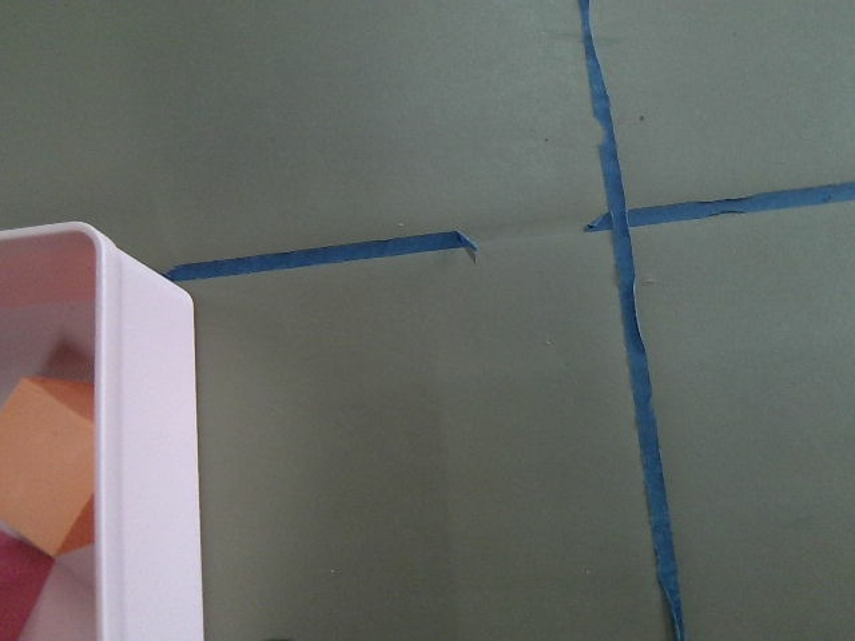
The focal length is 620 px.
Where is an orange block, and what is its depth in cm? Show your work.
Position in the image: (46, 417)
Edges: (47, 378), (47, 552)
Size in pixels = 552 − 378 = 174 px
Physical size ≈ 8.2 cm
Depth = focal length × physical size / size in pixels = 620 × 8.2 / 174 = 29.2 cm
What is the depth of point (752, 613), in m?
0.314
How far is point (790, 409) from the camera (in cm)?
32.7
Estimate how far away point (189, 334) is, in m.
0.347
